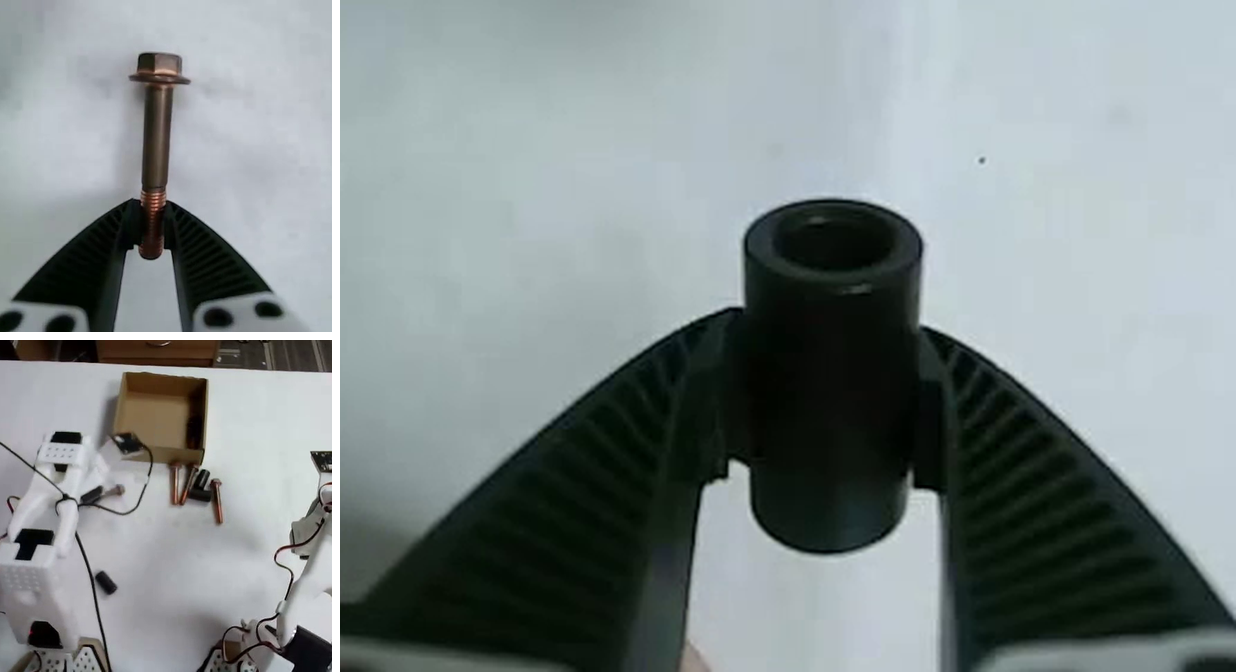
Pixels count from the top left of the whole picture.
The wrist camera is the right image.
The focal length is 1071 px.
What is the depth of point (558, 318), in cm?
20.8
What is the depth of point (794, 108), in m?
0.194
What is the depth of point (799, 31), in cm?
19.0
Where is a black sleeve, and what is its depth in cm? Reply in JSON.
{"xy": [836, 370], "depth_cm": 12.4}
